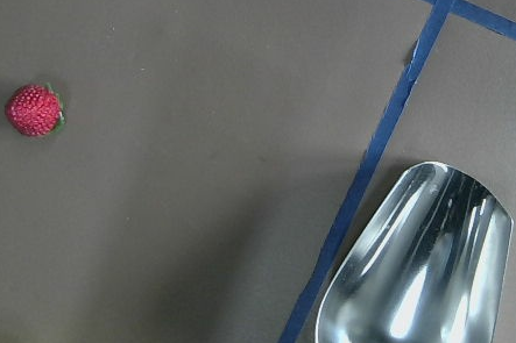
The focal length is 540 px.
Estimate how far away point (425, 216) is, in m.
0.319
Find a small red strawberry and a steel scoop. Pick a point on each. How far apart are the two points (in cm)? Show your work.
Small red strawberry: pixel (33, 108), depth: about 32.4 cm
Steel scoop: pixel (409, 308), depth: about 31.3 cm
Offset across the image: about 25.2 cm
Depth offset = 32.4 - 31.3 = 1.1 cm
Distance = sqrt(offset across the image^2 + depth offset^2) = sqrt(25.2^2 + 1.1^2) = 25.2 cm
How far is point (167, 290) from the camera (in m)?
0.346
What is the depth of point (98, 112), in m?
0.349
